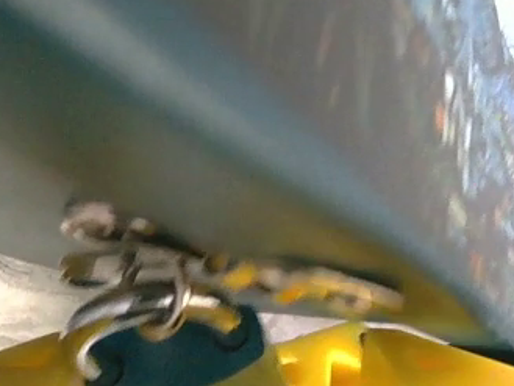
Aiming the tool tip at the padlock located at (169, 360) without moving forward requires 1 cm left and 1 cm up.
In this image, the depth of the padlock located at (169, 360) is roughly 8 cm.
